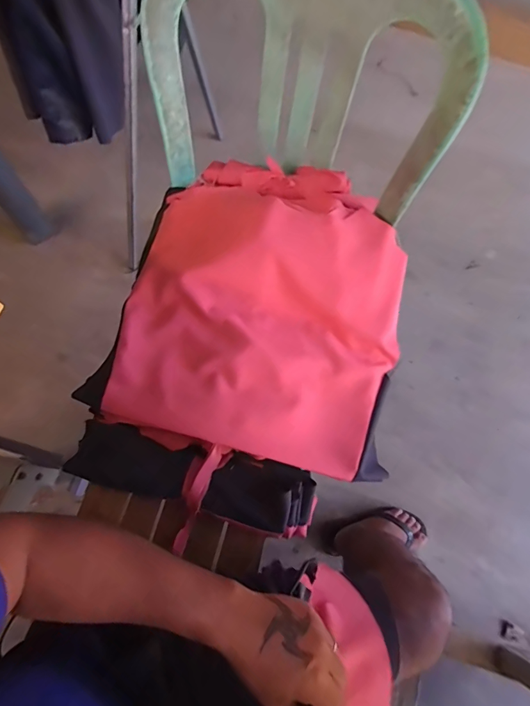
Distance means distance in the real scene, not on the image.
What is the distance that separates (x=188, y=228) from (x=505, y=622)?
112.0 cm

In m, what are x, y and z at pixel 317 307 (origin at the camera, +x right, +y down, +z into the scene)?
(0.079, -0.069, 0.561)

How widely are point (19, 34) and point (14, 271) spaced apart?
2.007 ft

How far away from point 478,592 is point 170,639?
2.856 ft

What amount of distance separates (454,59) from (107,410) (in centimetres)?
62.6

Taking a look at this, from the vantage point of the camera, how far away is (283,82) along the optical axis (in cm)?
54.2

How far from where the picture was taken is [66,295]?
1.278 meters

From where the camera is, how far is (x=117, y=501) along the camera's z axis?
0.569 m

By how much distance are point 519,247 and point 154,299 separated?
1302 millimetres

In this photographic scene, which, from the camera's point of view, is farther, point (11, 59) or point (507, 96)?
point (507, 96)

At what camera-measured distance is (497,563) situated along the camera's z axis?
0.934 metres

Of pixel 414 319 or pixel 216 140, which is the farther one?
pixel 216 140

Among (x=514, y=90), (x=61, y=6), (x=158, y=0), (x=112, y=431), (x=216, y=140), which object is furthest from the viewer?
(x=216, y=140)

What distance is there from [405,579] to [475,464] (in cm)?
62.9

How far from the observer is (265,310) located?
0.557m

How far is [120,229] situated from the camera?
1.223 m

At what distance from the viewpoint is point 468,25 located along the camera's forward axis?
16.30 inches

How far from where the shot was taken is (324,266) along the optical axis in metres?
0.551

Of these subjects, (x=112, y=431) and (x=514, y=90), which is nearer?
(x=112, y=431)

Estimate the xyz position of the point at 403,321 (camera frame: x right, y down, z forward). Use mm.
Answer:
(449, -103, 1206)

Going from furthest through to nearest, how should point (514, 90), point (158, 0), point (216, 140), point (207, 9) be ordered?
point (207, 9), point (216, 140), point (514, 90), point (158, 0)

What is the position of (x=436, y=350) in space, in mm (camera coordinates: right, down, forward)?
(526, -7, 1140)

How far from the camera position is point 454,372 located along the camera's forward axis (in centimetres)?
109.2
